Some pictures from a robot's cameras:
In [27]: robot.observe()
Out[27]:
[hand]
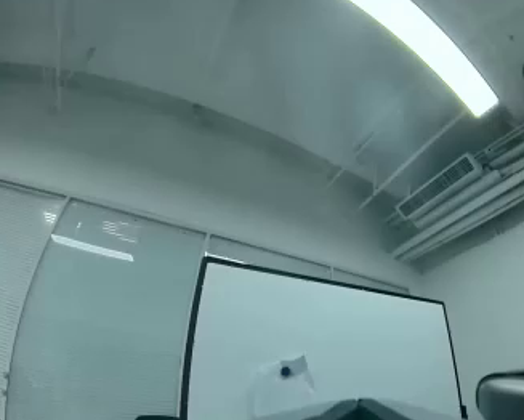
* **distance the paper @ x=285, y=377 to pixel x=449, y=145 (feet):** 7.8
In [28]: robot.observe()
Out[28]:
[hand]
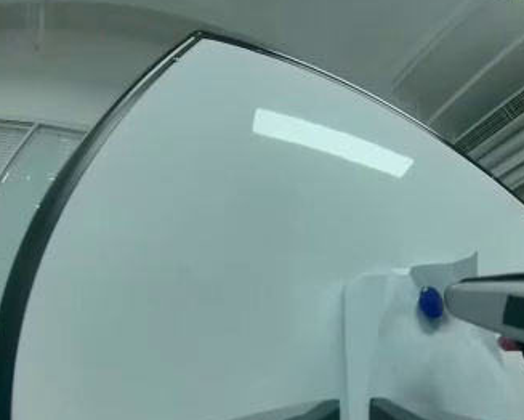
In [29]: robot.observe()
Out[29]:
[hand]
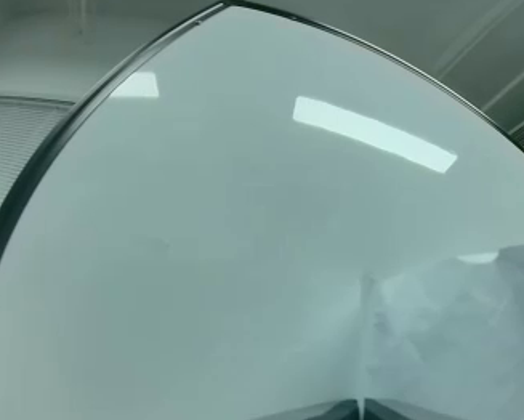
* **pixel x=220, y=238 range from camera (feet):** 0.4
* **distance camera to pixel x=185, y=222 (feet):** 0.4
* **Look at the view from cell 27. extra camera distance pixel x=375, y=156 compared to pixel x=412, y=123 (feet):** 1.2
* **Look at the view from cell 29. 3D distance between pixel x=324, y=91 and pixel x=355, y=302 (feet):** 0.6
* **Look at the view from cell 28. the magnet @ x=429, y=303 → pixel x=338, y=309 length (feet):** 0.3
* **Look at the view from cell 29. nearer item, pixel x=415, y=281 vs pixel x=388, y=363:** pixel x=388, y=363
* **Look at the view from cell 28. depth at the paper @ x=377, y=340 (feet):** 0.4
